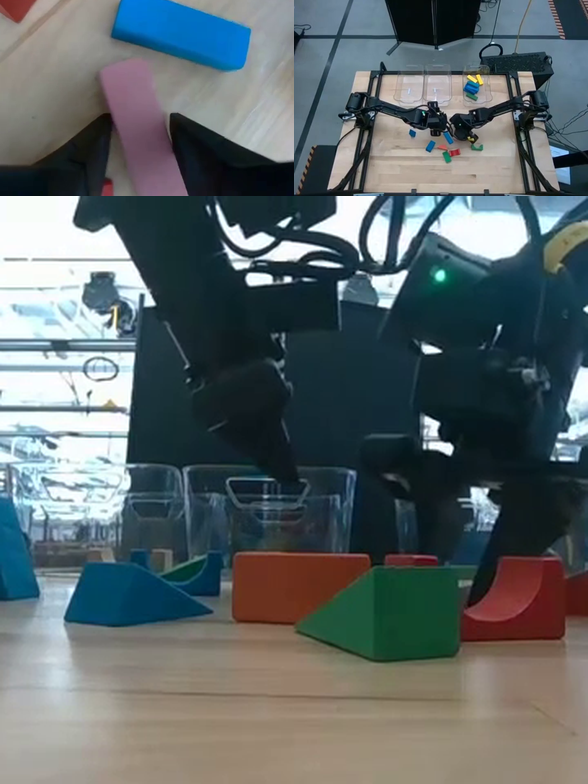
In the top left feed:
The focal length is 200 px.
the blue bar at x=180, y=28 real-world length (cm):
7.1
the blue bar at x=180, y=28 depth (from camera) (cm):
10.0
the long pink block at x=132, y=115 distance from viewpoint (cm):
9.8
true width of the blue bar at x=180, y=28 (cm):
2.5
